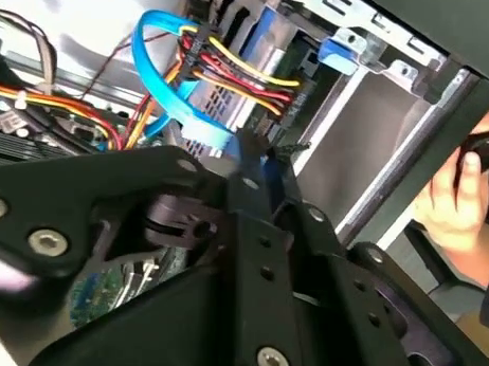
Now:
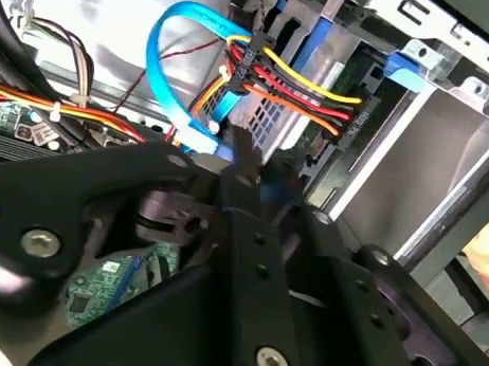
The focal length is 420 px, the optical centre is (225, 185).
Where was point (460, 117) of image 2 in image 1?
[397, 97]
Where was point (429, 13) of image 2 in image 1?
[351, 4]
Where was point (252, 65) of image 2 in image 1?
[200, 53]
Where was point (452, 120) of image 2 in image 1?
[390, 99]
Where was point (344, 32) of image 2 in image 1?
[285, 21]
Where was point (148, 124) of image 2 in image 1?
[114, 110]
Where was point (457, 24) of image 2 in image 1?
[377, 14]
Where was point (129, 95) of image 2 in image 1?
[95, 83]
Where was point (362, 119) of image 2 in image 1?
[300, 100]
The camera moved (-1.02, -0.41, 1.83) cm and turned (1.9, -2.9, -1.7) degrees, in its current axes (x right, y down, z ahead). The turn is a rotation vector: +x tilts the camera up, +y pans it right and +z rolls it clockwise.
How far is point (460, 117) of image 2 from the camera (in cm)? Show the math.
Same point in image 1: (397, 97)
Lens distortion: small
Corrected for the turn = (397, 97) rotated by (-1.9, 2.9, 1.7) degrees = (424, 115)
Shift in x = 424 − 460 = -36 px
Pixels from centre = 424 − 225 = 199 px
Depth = (focal length × move right − pixels from centre × move ahead) / shift = (420 × (-1.02) − 199 × 1.83) / (-36) = (-428.4 − 364.17) / (-36) = -792.57 / (-36) = 22.0 cm
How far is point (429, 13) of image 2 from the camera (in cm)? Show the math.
Same point in image 1: (351, 4)
Lens distortion: small
Corrected for the turn = (351, 4) rotated by (-1.9, 2.9, 1.7) degrees = (378, 22)
Shift in x = 378 − 429 = -51 px
Pixels from centre = 378 − 225 = 153 px
Depth = (focal length × move right − pixels from centre × move ahead) / shift = (420 × (-1.02) − 153 × 1.83) / (-51) = (-428.4 − 279.99) / (-51) = -708.39 / (-51) = 13.9 cm
